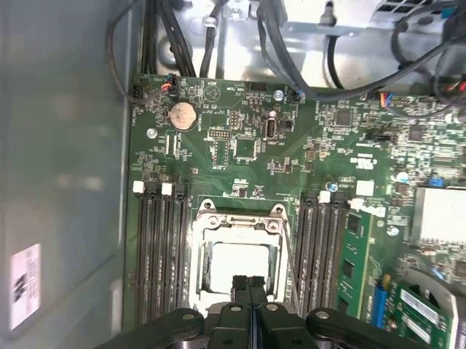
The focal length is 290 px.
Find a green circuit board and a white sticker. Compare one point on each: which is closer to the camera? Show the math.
Green circuit board: at (219, 171), depth ≈ 22.4 cm
White sticker: at (25, 286), depth ≈ 11.7 cm
Comparison: 11.7 < 22.4
Closer to the camera: white sticker
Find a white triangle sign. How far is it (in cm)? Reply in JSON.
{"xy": [210, 91], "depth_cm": 22.0}
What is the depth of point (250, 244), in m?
0.222
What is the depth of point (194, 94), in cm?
22.0
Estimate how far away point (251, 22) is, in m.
0.230
